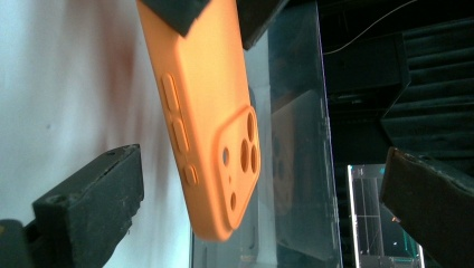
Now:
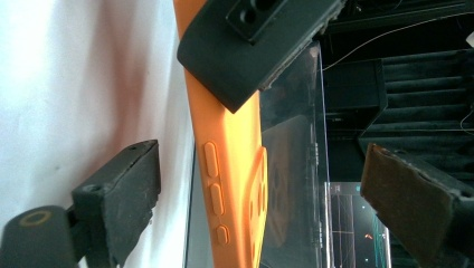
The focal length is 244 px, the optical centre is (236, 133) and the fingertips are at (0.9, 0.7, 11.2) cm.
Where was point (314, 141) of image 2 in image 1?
[325, 115]
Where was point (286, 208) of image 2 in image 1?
[291, 177]
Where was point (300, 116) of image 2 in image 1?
[309, 92]
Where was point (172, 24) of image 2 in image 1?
out of view
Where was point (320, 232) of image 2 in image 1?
[335, 207]
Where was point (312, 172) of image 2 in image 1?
[324, 148]
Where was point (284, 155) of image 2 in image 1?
[288, 127]
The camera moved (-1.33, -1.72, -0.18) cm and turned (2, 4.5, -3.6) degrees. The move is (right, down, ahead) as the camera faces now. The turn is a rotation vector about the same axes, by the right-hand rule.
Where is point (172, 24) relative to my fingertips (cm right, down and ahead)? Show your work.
In image 1: out of view, so can't triangulate
Depth by eye: about 17.0 cm
Right of the camera = (x - centre x) * depth / focal length = (172 - 236) * 17.0 / 244 = -4.5 cm
Down from the camera = (y - centre y) * depth / focal length = (24 - 133) * 17.0 / 244 = -7.6 cm
Offset = (right, down, depth) - fingertips = (-4.5, -7.6, 17.0) - (0.9, 0.7, 11.2) = (-5.4, -8.3, 5.8) cm
If I closed now, would that point be between the fingertips? no
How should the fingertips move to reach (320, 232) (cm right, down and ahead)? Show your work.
In image 1: (335, 207)
Lens distortion: small, but there's too little parallax to triangulate reliably
Depth by eye: about 29.8 cm
Right of the camera = (x - centre x) * depth / focal length = (320 - 236) * 29.8 / 244 = 10.3 cm
Down from the camera = (y - centre y) * depth / focal length = (232 - 133) * 29.8 / 244 = 12.1 cm
Offset = (right, down, depth) - fingertips = (10.3, 12.1, 29.8) - (0.9, 0.7, 11.2) = (9.4, 11.4, 18.6) cm
If I closed now, would that point be between the fingertips? no
